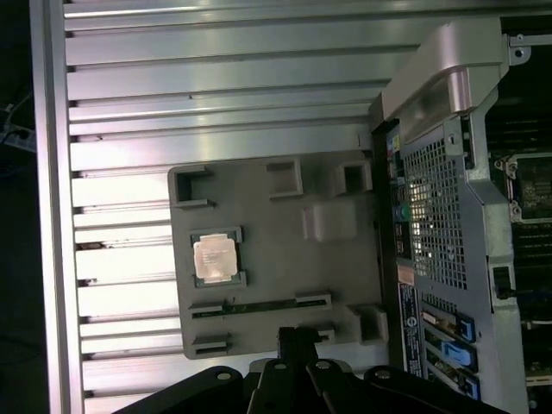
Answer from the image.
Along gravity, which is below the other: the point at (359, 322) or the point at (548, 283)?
point at (548, 283)

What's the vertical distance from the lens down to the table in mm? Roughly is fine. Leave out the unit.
376

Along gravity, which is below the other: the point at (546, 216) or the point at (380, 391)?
point at (546, 216)

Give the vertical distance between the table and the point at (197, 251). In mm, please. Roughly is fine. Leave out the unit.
21

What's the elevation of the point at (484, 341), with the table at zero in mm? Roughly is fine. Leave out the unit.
158

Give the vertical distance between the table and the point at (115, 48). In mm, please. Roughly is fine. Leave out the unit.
0

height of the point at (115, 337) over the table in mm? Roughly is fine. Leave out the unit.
0

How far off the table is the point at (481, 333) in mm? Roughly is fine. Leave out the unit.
156

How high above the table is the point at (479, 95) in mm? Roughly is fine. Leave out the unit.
166

